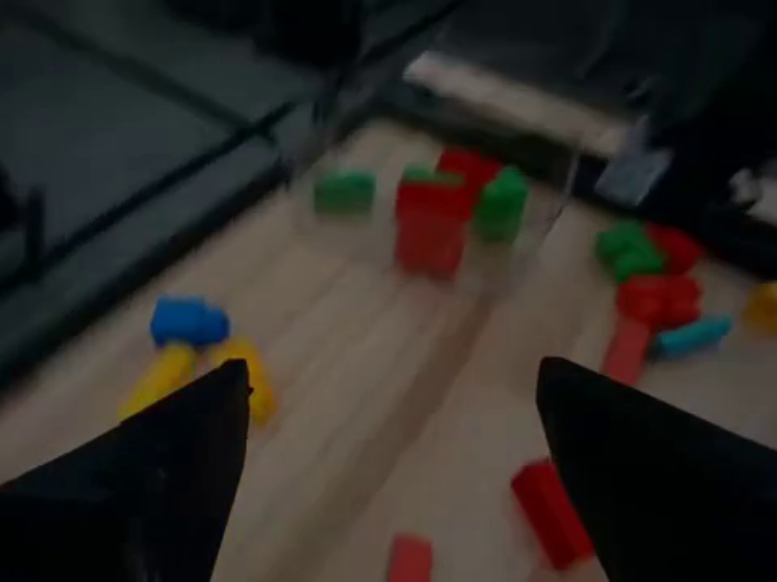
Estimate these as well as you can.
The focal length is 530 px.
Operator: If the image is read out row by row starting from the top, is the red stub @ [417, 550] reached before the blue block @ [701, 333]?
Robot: No
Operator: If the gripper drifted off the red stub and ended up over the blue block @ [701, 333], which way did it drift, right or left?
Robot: Right
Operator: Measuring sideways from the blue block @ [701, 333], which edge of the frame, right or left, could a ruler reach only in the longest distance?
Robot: Left
